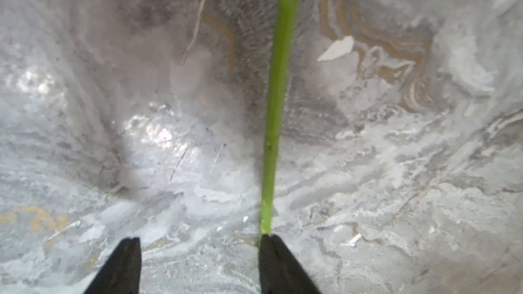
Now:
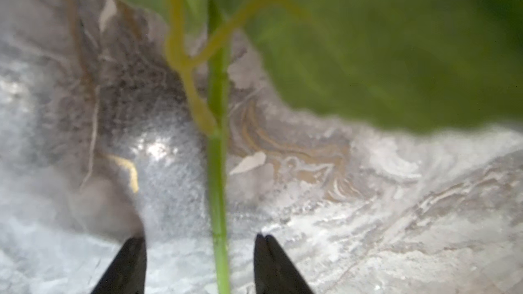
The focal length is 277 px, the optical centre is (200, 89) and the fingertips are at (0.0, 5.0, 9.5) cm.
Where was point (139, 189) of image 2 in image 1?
[234, 66]
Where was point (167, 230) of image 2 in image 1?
[251, 122]
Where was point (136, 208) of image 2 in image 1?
[227, 90]
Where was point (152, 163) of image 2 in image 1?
[250, 36]
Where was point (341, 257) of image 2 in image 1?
[404, 184]
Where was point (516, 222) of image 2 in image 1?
out of view
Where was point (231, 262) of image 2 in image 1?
[302, 173]
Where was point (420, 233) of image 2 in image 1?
[482, 165]
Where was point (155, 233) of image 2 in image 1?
[240, 124]
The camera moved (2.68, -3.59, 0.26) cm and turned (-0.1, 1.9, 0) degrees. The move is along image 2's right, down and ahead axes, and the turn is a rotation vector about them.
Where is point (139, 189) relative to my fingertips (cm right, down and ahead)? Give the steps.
Match in image 1: (234, 66)
Lens distortion: small
Without the rotation = (234, 66) rotated by (0.1, -1.9, 0) degrees = (225, 66)
Parallax in y = 66 - 189 = -123 px
Pixels from centre = 66 - 89 = -23 px
Depth = (focal length · move down - pixels from centre · move ahead) / parallax = (277 · (-3.59) - (-23) · 0.26) / (-123) = (-994.43 - (-5.98)) / (-123) = -988.45 / (-123) = 8.0 cm
Right of the camera ≈ -1.8 cm
Down from the camera ≈ 2.7 cm
Offset = (right, down, depth) - fingertips = (-1.8, 2.7, 8.0) - (0.0, 5.0, 9.5) = (-1.8, -2.3, -1.5) cm
Is that point where the fingertips would close? no
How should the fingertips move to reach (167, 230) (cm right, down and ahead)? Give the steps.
Match in image 1: (251, 122)
Lens distortion: small
Without the rotation = (251, 122) rotated by (0.1, -1.9, 0) degrees = (242, 121)
Parallax in y = 121 - 230 = -109 px
Pixels from centre = 121 - 89 = 32 px
Depth = (focal length · move down - pixels from centre · move ahead) / parallax = (277 · (-3.59) - 32 · 0.26) / (-109) = (-994.43 - 8.32) / (-109) = -1002.75 / (-109) = 9.2 cm
Right of the camera ≈ -1.1 cm
Down from the camera ≈ 4.4 cm
Offset = (right, down, depth) - fingertips = (-1.1, 4.4, 9.2) - (0.0, 5.0, 9.5) = (-1.1, -0.6, -0.3) cm
Is that point where the fingertips would close? yes
